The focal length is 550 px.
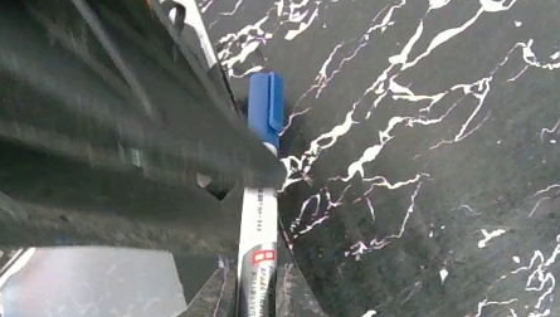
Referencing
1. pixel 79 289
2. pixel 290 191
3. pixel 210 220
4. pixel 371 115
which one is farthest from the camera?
pixel 79 289

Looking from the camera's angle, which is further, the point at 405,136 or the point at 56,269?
the point at 56,269

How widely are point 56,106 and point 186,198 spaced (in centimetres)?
5.2

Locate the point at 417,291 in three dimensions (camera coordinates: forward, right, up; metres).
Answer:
(0.321, 0.083, -0.080)

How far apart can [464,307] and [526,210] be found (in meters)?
0.063

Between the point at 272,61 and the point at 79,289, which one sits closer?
the point at 272,61

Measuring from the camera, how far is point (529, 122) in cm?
30.1

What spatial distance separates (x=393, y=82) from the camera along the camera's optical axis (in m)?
0.372

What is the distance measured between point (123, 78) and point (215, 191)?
0.151 ft

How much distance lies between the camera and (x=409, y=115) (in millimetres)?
357

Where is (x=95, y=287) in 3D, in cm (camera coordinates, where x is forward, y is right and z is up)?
(58.0, -20.0, -14.0)

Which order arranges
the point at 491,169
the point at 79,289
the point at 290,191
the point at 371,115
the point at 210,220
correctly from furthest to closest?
the point at 79,289 → the point at 290,191 → the point at 371,115 → the point at 491,169 → the point at 210,220

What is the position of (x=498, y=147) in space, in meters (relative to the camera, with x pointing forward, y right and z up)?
(0.310, 0.124, 0.006)

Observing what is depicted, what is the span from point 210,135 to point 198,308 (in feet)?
0.145

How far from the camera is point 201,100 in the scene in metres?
0.146

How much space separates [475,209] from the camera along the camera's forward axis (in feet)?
1.017

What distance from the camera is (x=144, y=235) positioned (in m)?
0.139

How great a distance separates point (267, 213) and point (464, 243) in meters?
0.194

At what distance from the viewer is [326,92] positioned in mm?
413

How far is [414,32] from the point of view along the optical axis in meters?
0.371

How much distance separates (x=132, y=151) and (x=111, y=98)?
14mm

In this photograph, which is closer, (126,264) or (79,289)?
(126,264)

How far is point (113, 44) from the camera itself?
132mm
